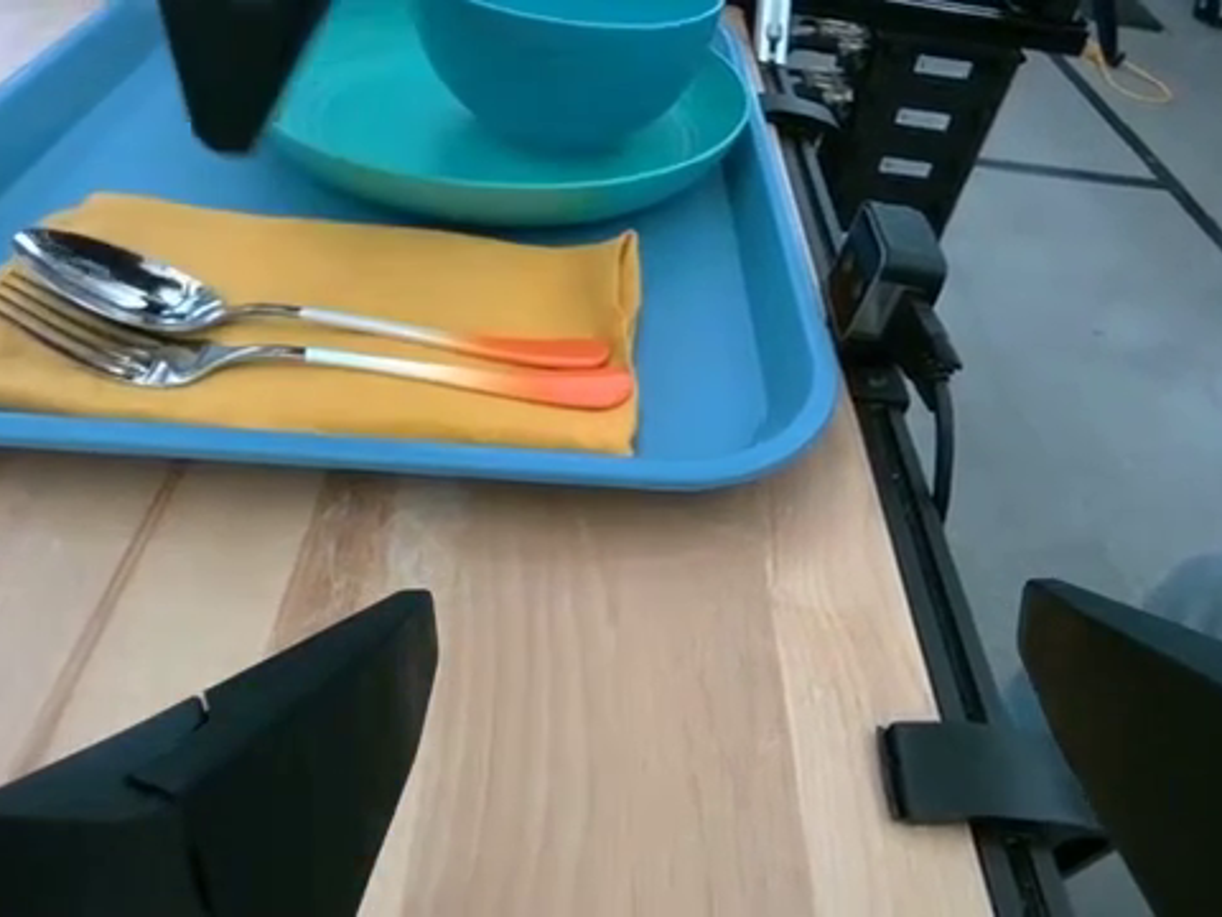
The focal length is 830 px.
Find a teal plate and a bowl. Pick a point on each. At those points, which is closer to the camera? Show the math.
Teal plate: at (375, 128), depth ≈ 41.6 cm
Bowl: at (568, 72), depth ≈ 35.9 cm
Depths: 35.9 < 41.6
Closer to the camera: bowl
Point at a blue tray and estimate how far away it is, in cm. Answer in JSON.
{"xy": [75, 131], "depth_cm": 39.0}
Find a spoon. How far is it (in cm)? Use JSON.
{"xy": [143, 294], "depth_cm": 28.6}
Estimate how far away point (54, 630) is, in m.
0.223
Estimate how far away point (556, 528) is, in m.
0.265
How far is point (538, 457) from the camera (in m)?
0.257
